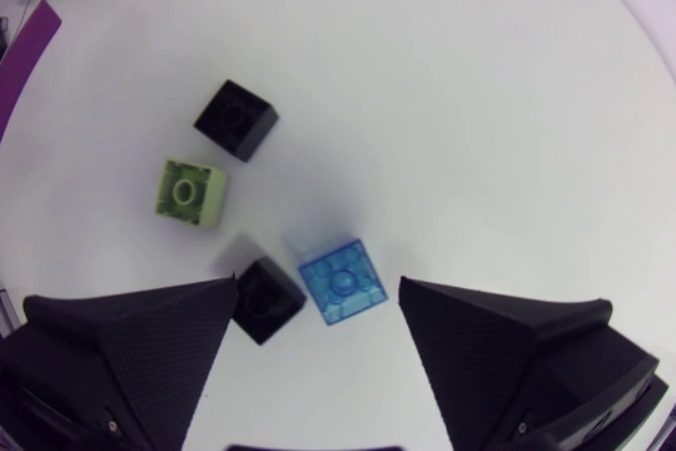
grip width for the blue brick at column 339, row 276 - 0.03 metres
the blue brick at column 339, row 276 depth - 0.13 metres
